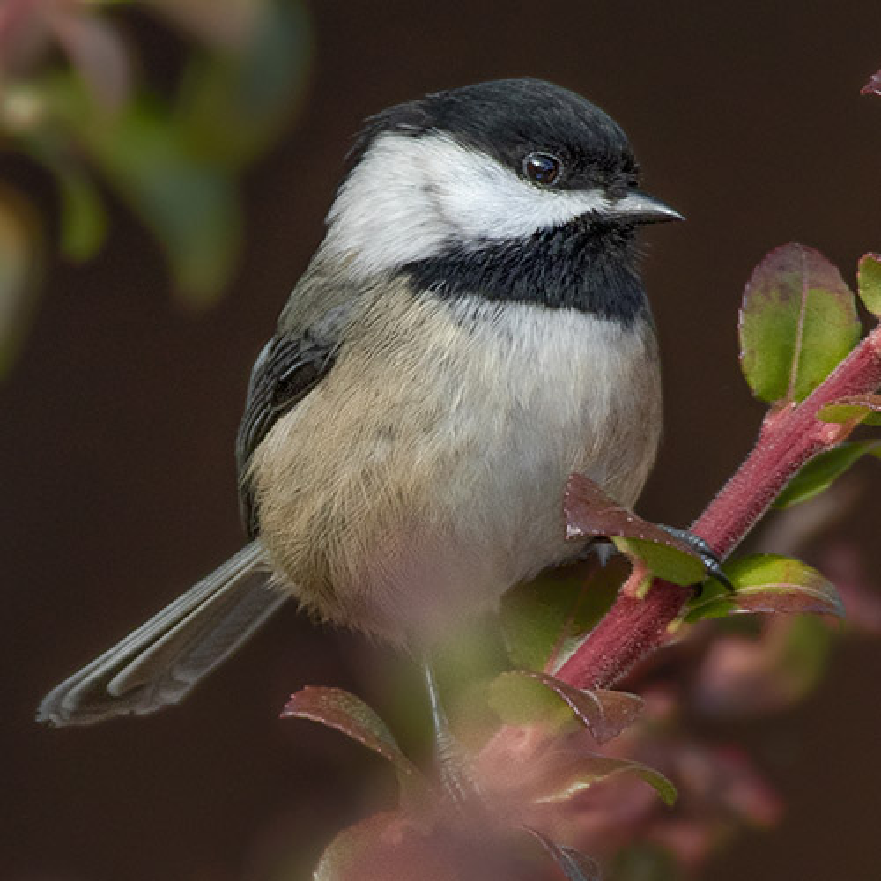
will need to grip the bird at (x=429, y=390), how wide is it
About 45 millimeters across.
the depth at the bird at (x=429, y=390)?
Depth: 232 millimeters.
